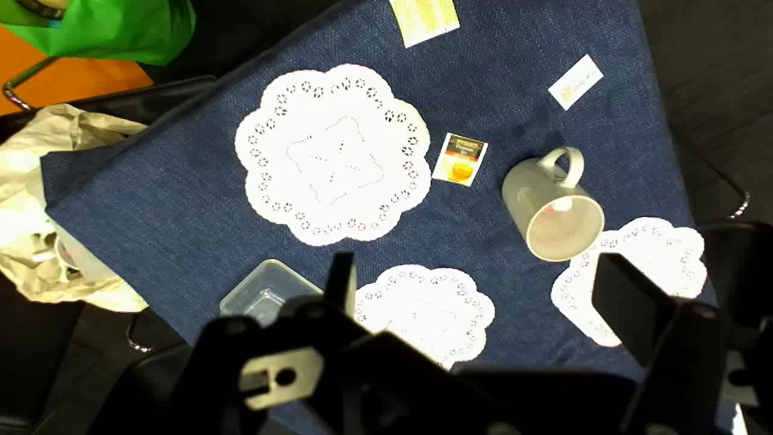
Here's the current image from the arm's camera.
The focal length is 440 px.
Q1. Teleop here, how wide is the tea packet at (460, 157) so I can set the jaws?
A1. 5.7 centimeters

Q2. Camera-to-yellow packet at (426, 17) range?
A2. 49.1 centimeters

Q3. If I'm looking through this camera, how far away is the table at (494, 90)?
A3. 54.1 centimeters

